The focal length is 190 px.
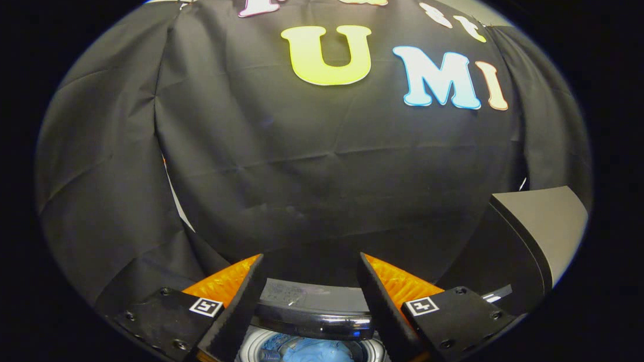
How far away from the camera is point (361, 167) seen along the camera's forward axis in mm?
672

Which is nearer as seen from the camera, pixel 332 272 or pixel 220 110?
pixel 220 110

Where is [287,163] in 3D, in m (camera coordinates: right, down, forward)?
(-0.118, -0.069, 0.645)

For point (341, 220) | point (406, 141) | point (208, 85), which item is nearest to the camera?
point (208, 85)

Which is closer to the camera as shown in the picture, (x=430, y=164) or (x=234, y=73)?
(x=234, y=73)

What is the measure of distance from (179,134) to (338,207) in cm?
65.2

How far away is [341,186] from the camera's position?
69.4 centimetres

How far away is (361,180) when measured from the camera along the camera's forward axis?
0.688m

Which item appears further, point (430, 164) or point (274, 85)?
point (430, 164)

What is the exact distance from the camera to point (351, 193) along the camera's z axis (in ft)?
2.309

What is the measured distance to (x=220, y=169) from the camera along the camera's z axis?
58.5 cm

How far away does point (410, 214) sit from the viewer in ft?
2.404

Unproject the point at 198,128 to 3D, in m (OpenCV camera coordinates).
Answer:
(-0.403, -0.203, 0.514)

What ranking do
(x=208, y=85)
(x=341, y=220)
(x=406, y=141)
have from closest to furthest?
(x=208, y=85) < (x=406, y=141) < (x=341, y=220)

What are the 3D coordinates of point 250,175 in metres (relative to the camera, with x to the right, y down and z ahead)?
(-0.246, -0.022, 0.629)

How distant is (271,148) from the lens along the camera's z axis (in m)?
0.619

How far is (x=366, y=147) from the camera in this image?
2.122 ft

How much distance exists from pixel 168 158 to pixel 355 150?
25.74 inches

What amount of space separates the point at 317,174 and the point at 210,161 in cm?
37.6

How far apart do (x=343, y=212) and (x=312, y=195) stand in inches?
5.77

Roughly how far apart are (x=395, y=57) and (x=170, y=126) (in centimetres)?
82.9

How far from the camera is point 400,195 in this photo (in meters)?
0.707

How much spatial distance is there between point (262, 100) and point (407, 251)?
947 millimetres
